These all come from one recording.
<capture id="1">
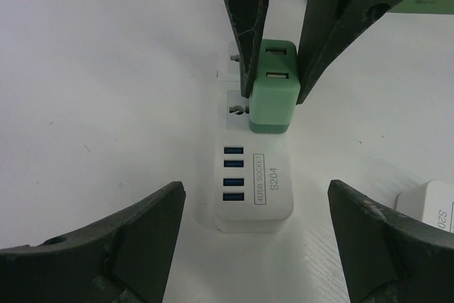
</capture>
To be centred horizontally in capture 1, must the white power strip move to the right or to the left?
Left.
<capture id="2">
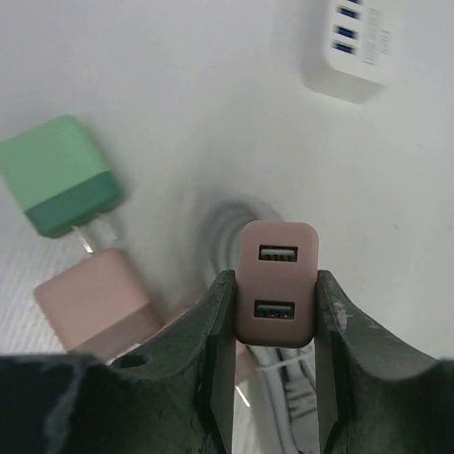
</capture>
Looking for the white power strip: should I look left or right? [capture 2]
Right.
